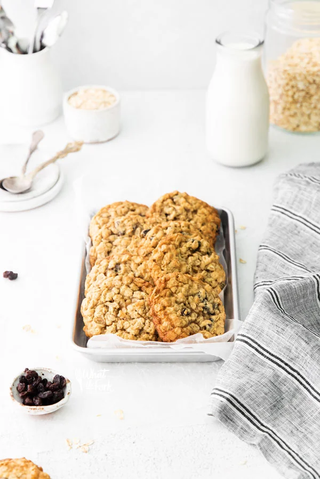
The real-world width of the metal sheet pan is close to 158 mm.
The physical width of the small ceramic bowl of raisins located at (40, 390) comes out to 59 mm.
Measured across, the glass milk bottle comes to 80 mm.
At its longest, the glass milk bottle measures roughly 173 mm.
